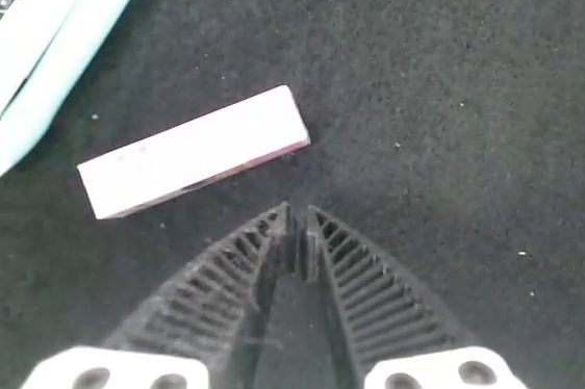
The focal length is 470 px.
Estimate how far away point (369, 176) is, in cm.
17.0
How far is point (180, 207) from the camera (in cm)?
17.2
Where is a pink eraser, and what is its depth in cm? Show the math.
Pixel: (193, 152)
Edge pixels: (88, 195), (298, 113)
Apparent span = √((298 - 88)² + (195 - 113)²) = 225 px
Real span ≈ 7.5 cm
Depth = focal length · real span / apparent span = 470 · 7.5 / 225 = 15.7 cm
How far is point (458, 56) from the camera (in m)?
0.171
